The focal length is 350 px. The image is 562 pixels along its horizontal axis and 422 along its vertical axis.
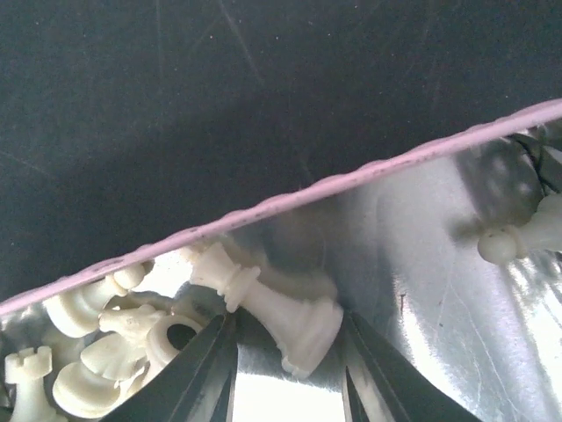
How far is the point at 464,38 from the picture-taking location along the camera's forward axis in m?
0.093

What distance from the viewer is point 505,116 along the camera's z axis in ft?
0.306

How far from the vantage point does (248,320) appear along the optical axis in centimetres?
9.9

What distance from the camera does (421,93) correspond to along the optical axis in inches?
3.74

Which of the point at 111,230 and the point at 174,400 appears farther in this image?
the point at 111,230

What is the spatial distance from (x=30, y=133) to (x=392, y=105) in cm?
11.0

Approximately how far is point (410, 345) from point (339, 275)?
28mm

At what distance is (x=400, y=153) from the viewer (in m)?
0.096

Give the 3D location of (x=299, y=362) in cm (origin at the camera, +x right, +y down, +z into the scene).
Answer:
(0.6, 4.1, 9.2)

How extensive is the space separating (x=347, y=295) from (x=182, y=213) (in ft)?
0.178

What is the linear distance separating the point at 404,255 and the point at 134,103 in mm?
90

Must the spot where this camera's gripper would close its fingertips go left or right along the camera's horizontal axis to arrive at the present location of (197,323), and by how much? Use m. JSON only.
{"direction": "left", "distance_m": 0.026}

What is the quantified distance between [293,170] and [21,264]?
0.303 ft

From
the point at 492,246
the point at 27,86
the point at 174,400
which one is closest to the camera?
the point at 174,400

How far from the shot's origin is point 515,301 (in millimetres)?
93

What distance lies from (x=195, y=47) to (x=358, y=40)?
4.7 centimetres

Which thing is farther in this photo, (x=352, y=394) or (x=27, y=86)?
(x=27, y=86)

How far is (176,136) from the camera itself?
0.102m

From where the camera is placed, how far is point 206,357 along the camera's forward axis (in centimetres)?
6.7

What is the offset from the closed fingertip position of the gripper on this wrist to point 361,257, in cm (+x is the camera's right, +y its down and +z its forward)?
(2.1, -2.1, 0.1)

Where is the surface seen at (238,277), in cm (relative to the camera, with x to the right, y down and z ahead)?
(-1.1, 1.8, 9.3)

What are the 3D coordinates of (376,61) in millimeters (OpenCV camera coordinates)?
(28, -42, 96)

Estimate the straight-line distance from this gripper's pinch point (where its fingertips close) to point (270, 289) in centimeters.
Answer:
1.3

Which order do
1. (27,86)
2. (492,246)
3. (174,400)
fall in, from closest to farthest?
(174,400) → (492,246) → (27,86)

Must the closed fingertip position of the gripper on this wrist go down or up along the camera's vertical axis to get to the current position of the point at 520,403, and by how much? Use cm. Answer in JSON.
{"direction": "down", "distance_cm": 2.0}

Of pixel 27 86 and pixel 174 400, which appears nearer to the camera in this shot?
pixel 174 400

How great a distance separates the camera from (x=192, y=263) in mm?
97
